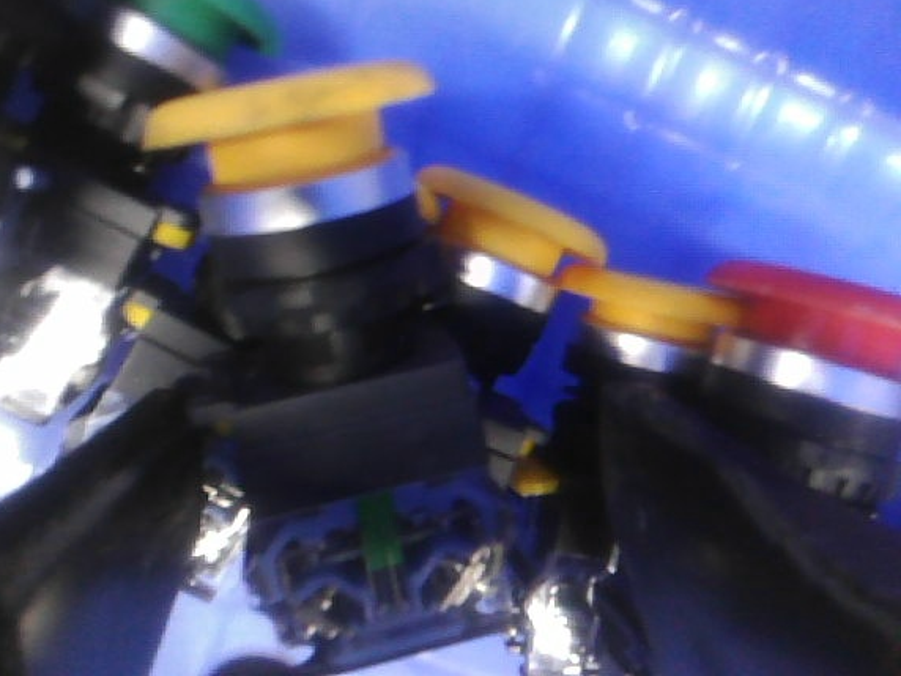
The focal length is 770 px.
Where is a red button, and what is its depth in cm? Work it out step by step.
Location: (846, 322)
Edge pixels: (798, 348), (819, 276)
Apparent size = √((819 - 798)² + (348 - 276)²) = 75 px
True size ≈ 1.1 cm
Depth = focal length · true size / apparent size = 770 · 1.1 / 75 = 11.3 cm
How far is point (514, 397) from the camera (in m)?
0.16
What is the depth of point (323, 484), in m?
0.10
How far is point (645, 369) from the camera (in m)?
0.14
